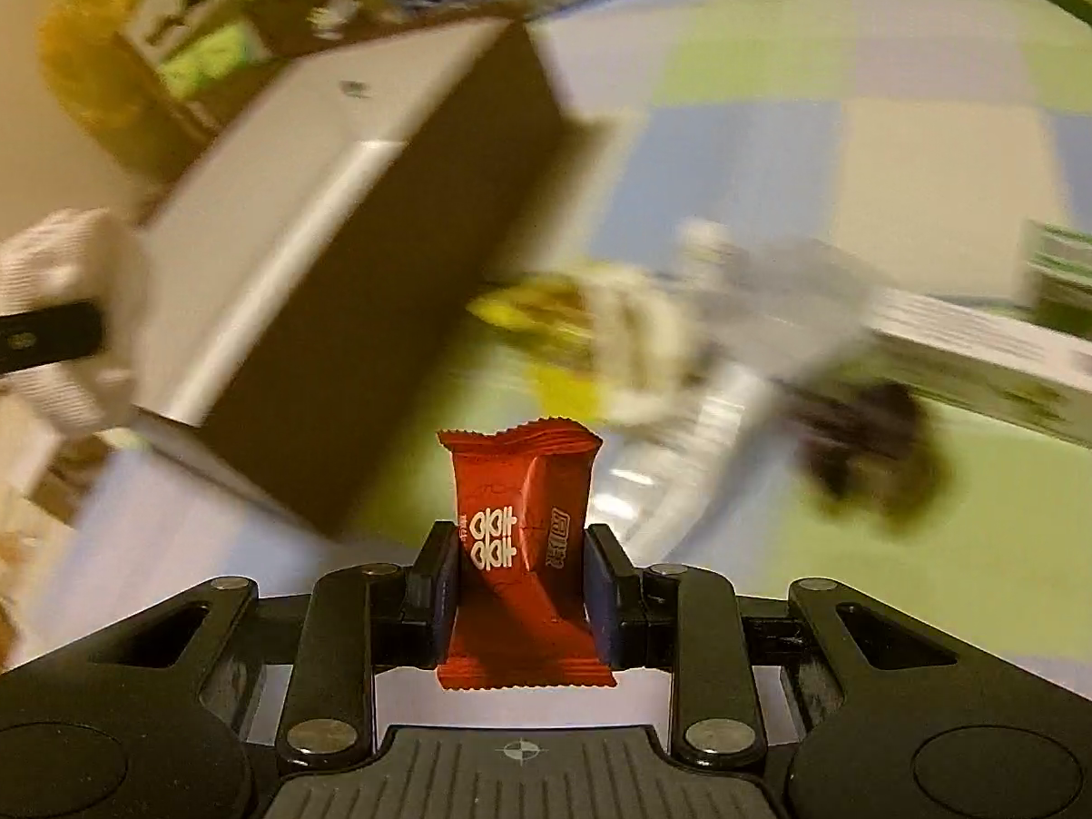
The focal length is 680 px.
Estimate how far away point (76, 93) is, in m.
1.301
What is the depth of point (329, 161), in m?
0.582
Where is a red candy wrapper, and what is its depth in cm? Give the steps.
Position in the image: (524, 480)
Edge pixels: (521, 425), (526, 685)
Size in pixels = √((526 - 521)² + (685 - 425)²) = 260 px
Actual size ≈ 5.1 cm
Depth = focal length × actual size / size in pixels = 680 × 5.1 / 260 = 13.3 cm
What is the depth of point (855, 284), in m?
0.314
